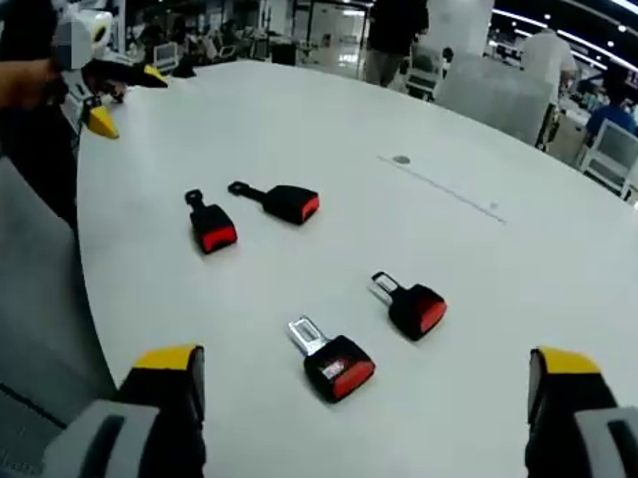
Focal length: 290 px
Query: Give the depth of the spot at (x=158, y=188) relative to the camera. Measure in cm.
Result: Around 45.5 cm.
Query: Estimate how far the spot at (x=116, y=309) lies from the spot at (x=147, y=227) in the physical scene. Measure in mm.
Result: roughly 147 mm
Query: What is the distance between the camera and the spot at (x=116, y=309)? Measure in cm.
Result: It's roughly 27.3 cm from the lens.
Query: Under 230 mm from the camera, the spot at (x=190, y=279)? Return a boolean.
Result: False
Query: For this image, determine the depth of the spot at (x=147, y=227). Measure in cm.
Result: 38.0 cm from the camera.
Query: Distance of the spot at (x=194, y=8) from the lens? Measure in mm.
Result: Its depth is about 4673 mm.
